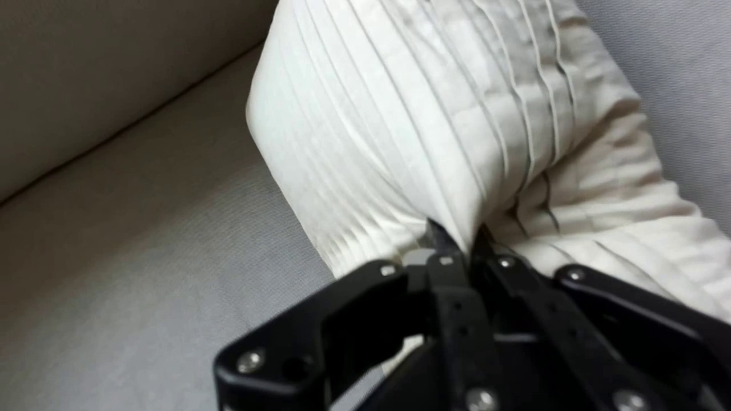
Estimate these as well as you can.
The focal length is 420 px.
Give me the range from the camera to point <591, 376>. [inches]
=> Around 2.9 inches
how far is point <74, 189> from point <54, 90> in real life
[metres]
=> Around 0.141 metres
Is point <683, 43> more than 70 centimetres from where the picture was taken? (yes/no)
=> No
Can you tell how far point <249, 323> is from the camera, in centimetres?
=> Around 41.9 centimetres
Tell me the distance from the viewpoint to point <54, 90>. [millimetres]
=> Around 374 millimetres
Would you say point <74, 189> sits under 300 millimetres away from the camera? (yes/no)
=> No
